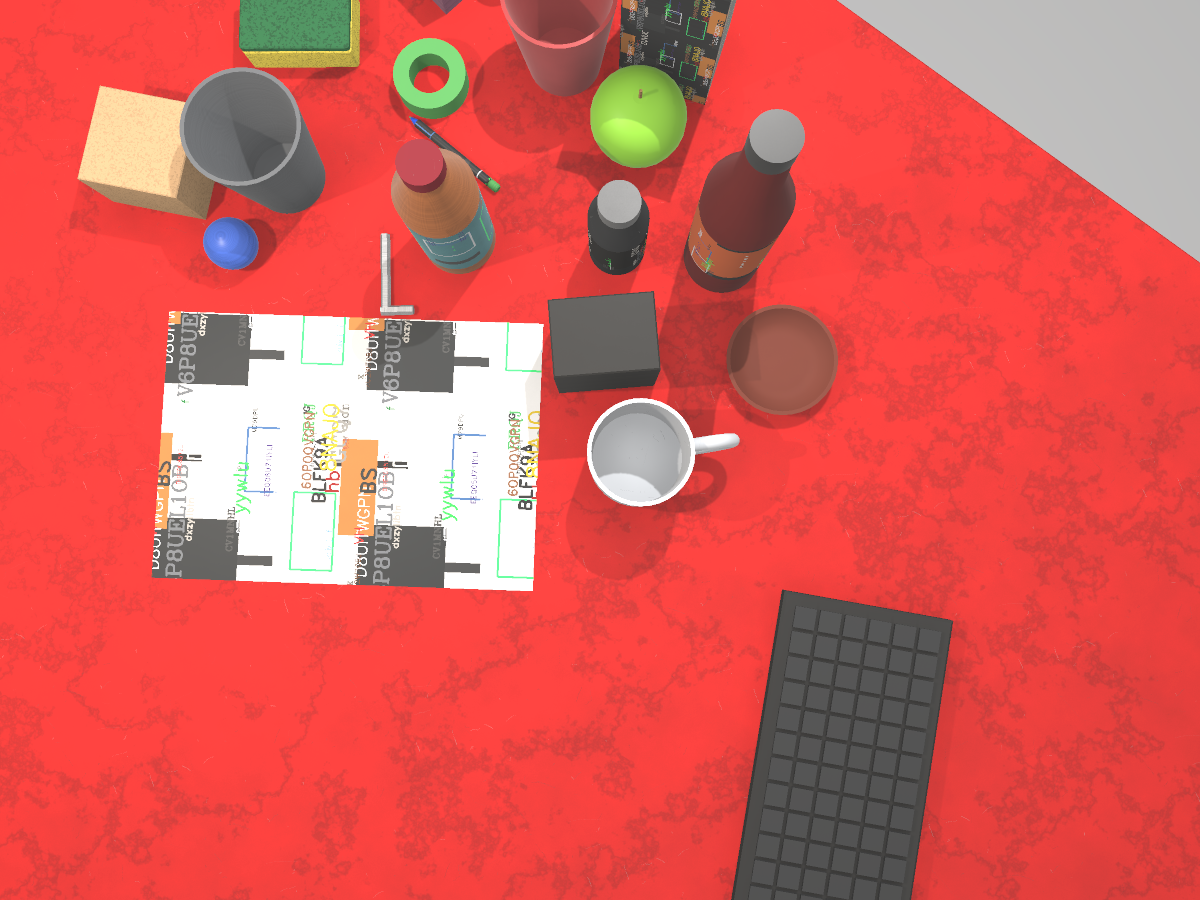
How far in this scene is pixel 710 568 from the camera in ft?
2.307

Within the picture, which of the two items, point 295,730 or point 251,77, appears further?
point 295,730

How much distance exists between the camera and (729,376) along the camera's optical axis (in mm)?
697

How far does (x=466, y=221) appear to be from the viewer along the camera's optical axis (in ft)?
2.025

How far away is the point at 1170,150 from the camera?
5.049 feet

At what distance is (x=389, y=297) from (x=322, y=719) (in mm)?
332

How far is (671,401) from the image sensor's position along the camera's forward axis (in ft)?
2.335

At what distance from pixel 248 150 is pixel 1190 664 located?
0.832m

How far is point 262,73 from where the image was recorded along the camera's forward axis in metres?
0.630

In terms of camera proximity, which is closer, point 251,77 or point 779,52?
point 251,77

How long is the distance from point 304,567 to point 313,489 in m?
0.061

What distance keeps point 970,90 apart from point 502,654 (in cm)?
134.9

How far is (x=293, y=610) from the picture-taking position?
702 mm

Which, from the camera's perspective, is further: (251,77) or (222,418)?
(222,418)

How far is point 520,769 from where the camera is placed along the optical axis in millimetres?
694

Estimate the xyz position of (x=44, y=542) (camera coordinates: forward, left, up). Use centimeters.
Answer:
(70.6, 43.4, -7.2)

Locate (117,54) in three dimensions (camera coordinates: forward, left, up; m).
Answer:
(0.732, 0.390, 0.320)
